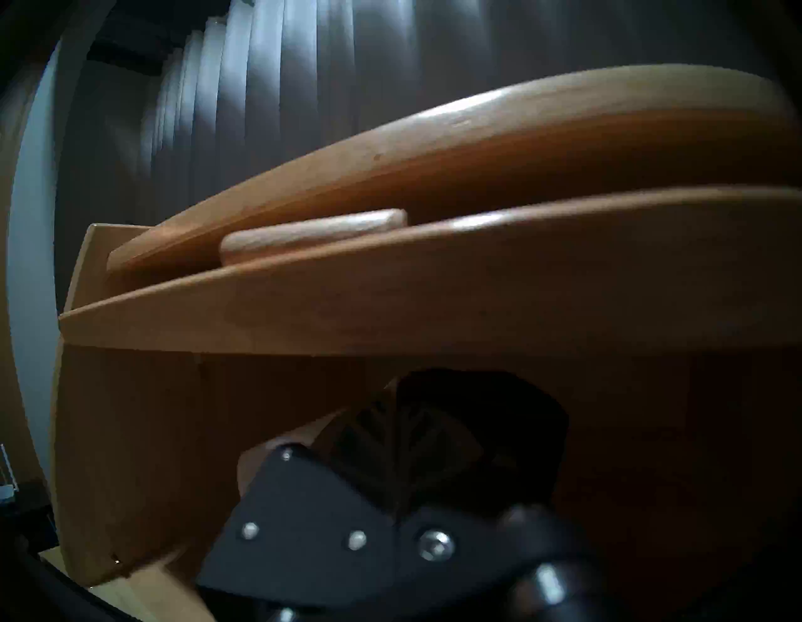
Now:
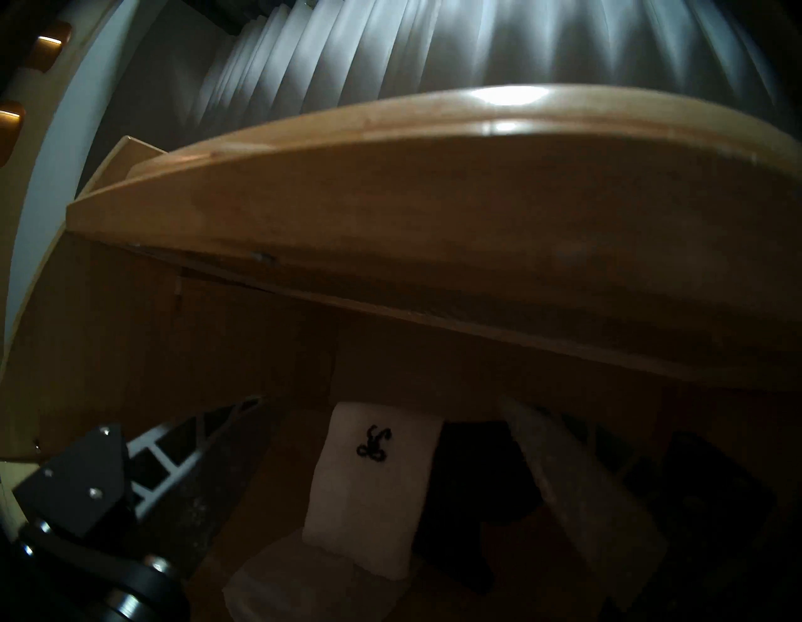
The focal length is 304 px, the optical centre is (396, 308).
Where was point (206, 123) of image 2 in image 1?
[157, 169]
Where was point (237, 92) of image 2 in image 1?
[177, 129]
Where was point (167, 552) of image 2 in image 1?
on the gripper
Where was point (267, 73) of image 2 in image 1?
[200, 102]
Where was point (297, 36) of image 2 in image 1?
[218, 57]
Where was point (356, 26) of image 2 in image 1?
[273, 29]
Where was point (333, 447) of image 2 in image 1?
hidden
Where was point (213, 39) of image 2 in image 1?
[138, 87]
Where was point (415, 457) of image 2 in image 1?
hidden
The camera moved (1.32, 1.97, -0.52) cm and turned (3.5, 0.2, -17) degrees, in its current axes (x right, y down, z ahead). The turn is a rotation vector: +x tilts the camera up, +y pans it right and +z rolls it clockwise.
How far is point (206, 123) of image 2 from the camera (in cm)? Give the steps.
Match in image 1: (157, 169)
Lens distortion: too large to triangulate
Depth ~ 169.0 cm
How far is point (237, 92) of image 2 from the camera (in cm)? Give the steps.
Match in image 1: (177, 129)
Lens distortion: too large to triangulate
Depth ~ 157.1 cm
